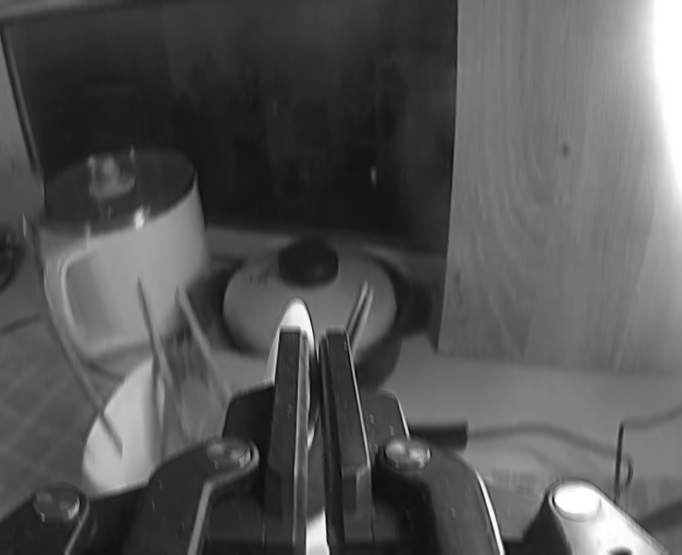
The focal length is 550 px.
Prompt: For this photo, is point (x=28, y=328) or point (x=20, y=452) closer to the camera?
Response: point (x=20, y=452)

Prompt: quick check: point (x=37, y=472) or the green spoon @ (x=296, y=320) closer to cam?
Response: the green spoon @ (x=296, y=320)

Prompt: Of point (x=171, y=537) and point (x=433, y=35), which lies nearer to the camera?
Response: point (x=171, y=537)

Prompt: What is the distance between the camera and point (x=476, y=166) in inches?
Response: around 16.7 inches

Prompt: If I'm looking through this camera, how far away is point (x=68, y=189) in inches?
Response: around 19.6 inches

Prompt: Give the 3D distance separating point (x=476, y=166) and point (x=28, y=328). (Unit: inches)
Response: around 19.8 inches

